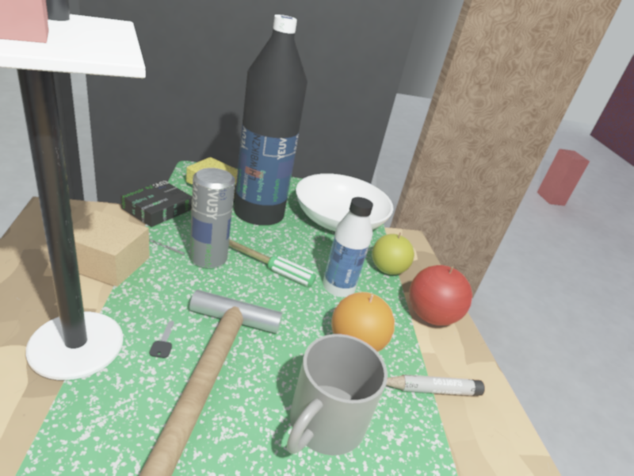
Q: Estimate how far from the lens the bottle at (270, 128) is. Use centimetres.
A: 65.7 cm
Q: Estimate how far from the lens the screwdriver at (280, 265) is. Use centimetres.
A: 64.2 cm
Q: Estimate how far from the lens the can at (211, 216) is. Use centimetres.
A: 58.4 cm
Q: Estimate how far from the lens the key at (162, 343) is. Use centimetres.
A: 50.8 cm
